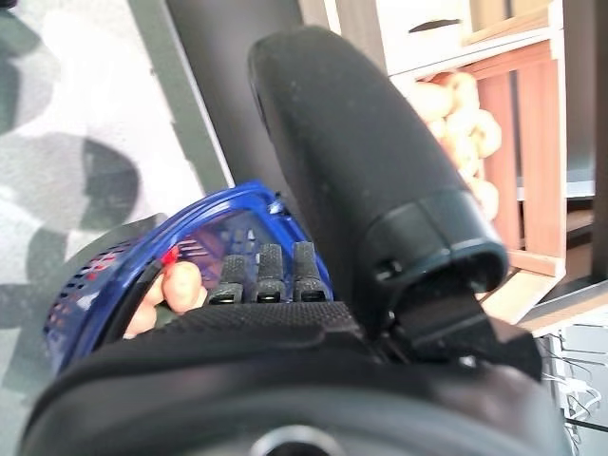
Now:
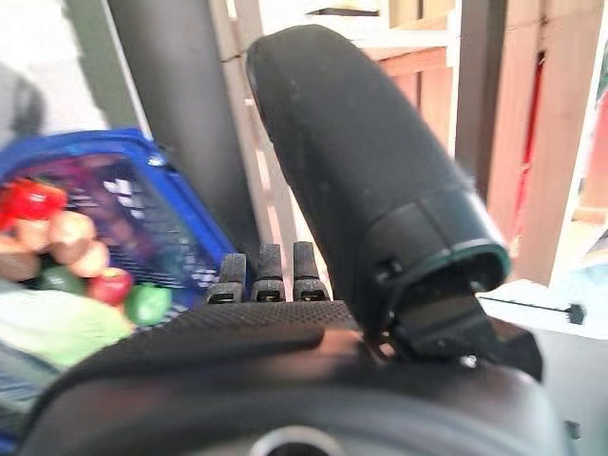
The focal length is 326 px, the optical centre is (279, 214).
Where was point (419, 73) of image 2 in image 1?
[514, 72]
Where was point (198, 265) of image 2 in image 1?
hidden
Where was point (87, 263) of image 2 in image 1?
hidden
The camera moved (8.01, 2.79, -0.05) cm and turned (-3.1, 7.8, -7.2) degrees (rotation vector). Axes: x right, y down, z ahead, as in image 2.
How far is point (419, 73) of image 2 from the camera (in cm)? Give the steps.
In image 1: (514, 72)
Lens distortion: small
With the camera's turn undone = (514, 72) rotated by (3.1, -7.8, 7.2) degrees = (472, 90)
Parallax in x = 472 - 419 = 53 px
Pixels from centre = 472 - 279 = 193 px
Depth = (focal length * move right - pixels from centre * move ahead) / parallax = (326 * 8.01 - 193 * (-0.05)) / 53 = (2611.26 - (-9.65)) / 53 = 2620.91 / 53 = 49.5 cm
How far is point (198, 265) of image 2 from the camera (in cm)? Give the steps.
In image 1: hidden, so can't triangulate
Depth: about 41.1 cm
